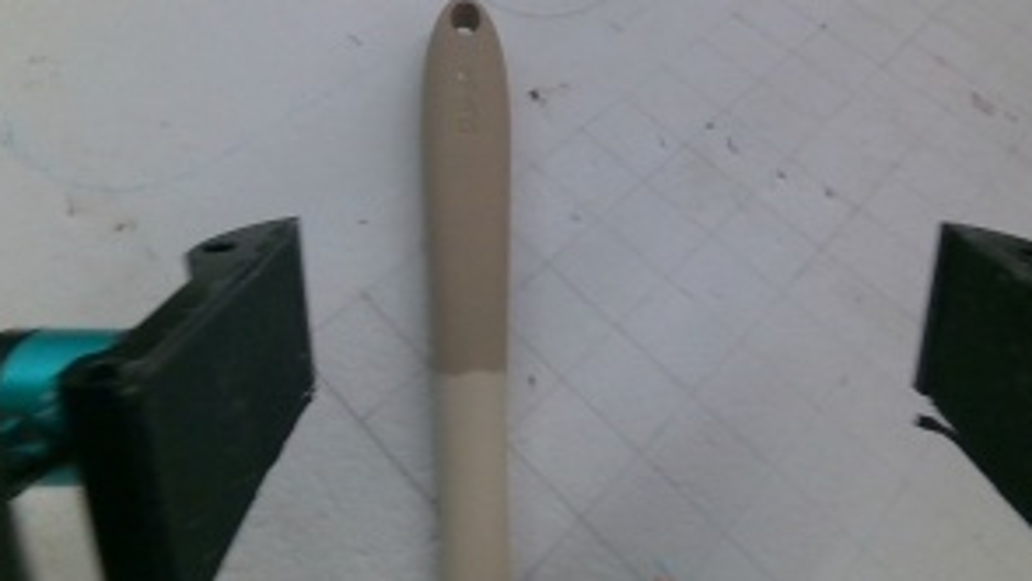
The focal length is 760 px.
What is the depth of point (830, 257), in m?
0.203
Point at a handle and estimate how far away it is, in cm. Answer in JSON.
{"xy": [474, 239], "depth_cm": 18.4}
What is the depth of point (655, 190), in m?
0.209
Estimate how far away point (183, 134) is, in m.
0.202
